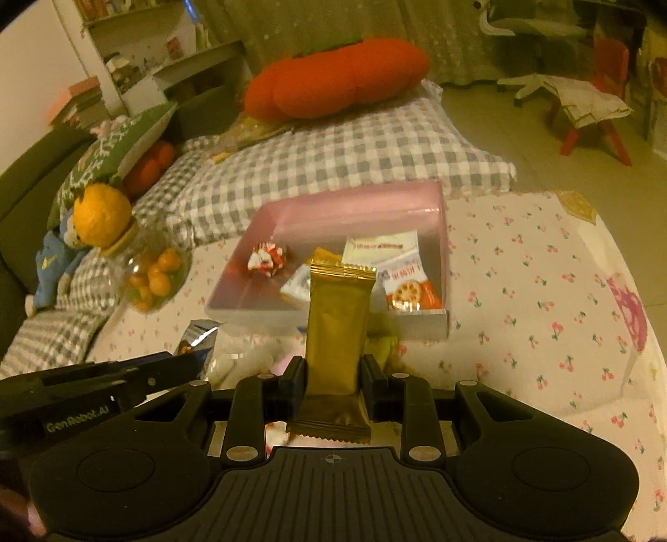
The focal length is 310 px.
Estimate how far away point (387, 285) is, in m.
0.306
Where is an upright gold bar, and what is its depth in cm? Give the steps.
Pixel: (335, 329)
Endpoints: (327, 439), (353, 265)
Apparent size = sqrt((353 - 327)^2 + (439 - 265)^2) = 176 px
Actual size: about 7.3 cm
Distance from the camera = focal length * actual size / apparent size = 310 * 7.3 / 176 = 12.9 cm
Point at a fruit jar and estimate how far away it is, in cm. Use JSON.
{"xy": [145, 271], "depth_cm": 43.3}
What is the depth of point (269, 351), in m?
0.315
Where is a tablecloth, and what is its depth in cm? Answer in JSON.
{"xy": [542, 313], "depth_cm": 25.2}
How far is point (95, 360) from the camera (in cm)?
40.6
